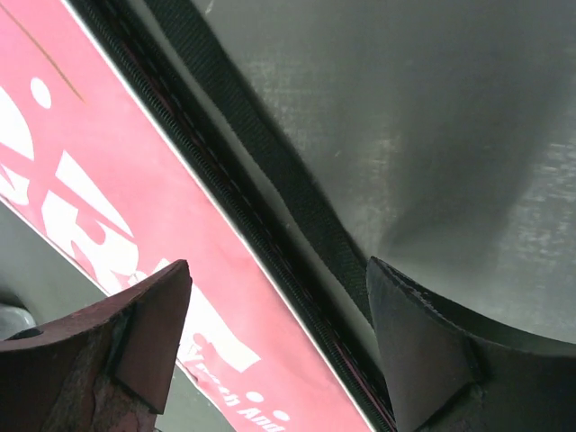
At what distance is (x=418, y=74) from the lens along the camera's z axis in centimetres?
11.7

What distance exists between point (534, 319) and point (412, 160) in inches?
3.20

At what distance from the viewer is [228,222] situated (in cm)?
17.0

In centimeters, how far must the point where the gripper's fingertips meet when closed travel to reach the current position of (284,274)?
2.7

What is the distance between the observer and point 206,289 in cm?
20.1

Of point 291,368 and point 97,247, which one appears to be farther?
point 97,247

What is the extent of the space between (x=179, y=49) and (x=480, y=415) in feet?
0.53

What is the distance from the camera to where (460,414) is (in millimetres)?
72

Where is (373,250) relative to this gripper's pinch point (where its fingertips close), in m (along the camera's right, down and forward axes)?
(0.042, -0.006, 0.008)

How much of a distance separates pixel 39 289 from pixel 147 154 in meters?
0.31

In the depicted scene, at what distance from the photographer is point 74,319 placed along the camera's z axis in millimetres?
85

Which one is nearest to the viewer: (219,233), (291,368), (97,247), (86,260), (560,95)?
(560,95)

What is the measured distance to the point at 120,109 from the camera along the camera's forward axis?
0.17 m

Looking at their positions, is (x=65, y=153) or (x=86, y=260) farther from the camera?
(x=86, y=260)

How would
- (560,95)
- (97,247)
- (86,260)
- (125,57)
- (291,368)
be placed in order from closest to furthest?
1. (560,95)
2. (125,57)
3. (291,368)
4. (97,247)
5. (86,260)

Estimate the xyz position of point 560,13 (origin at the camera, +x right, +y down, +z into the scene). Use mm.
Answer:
(74, -55, 95)

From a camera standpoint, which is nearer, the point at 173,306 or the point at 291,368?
the point at 173,306

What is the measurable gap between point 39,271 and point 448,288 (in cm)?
38.2

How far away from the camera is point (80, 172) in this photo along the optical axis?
0.674ft

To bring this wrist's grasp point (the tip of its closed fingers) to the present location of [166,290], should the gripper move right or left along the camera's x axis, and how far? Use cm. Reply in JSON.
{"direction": "left", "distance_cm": 3.6}

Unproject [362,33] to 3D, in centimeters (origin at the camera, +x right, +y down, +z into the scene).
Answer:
(2.5, -6.3, 11.8)

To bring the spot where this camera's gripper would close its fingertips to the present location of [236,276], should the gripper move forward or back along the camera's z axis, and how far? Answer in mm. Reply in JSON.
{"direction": "forward", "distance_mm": 38}

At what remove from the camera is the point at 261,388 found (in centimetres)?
22.1

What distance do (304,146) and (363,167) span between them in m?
0.03

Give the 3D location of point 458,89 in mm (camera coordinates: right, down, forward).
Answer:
(55, -42, 113)

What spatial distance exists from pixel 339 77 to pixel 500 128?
57mm

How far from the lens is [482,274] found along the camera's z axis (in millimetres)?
140
